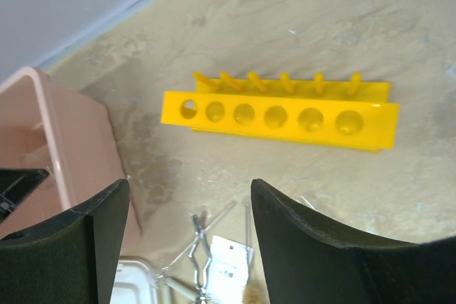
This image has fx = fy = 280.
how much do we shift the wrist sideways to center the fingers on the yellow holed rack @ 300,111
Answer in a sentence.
Lining my fingers up with the yellow holed rack @ 300,111 takes a sideways move of 0.102 metres to the right.
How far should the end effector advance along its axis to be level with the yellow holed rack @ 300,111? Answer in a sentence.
Depth-wise, along the approach, the yellow holed rack @ 300,111 lies in front of the fingers by 0.111 metres.
